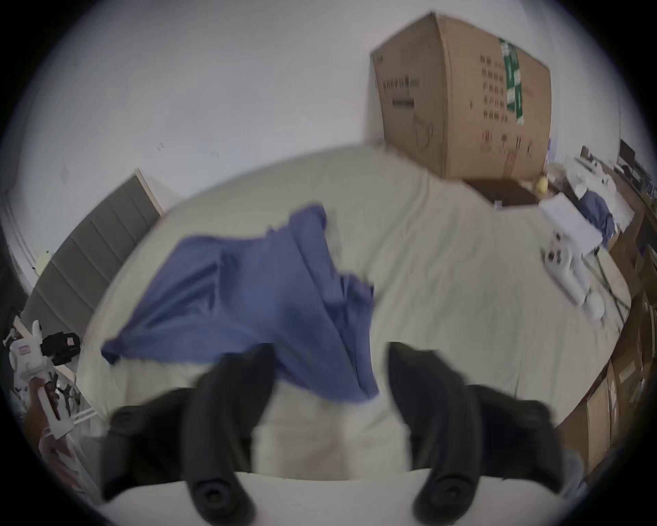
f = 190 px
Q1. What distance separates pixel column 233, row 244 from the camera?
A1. 0.427 m

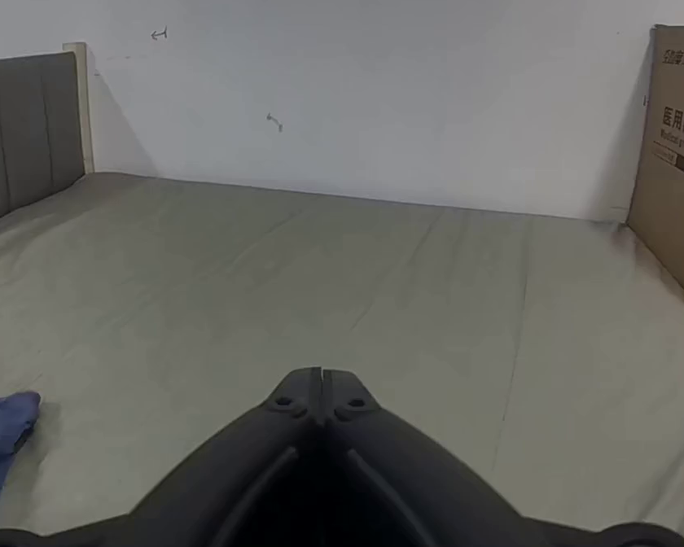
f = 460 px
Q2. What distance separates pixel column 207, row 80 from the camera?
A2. 1.087 m

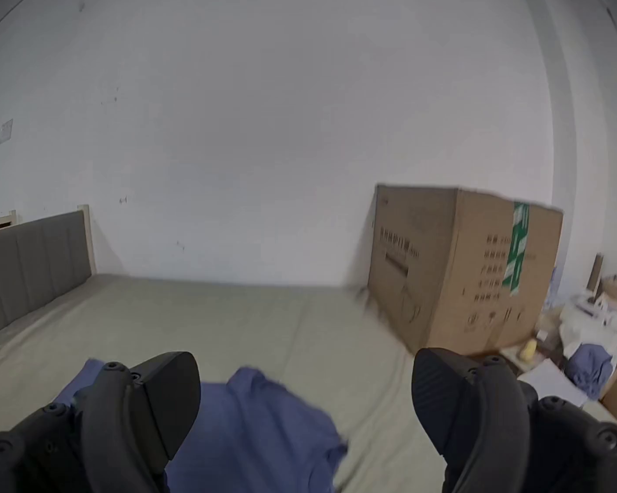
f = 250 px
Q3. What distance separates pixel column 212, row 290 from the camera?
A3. 1.047 m

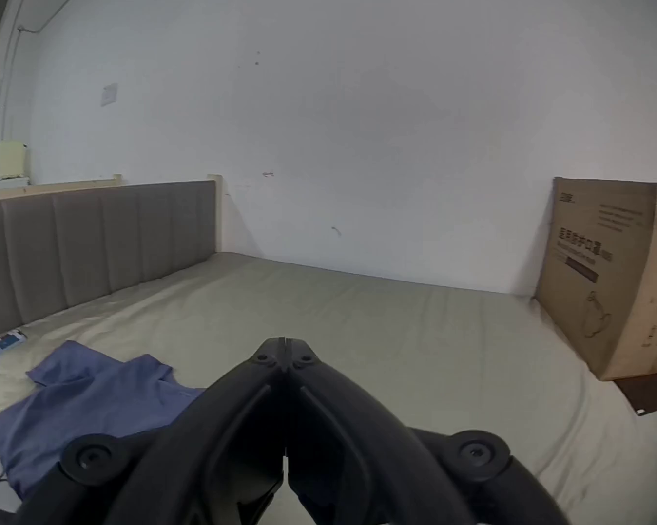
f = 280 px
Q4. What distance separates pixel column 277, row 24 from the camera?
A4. 0.957 m

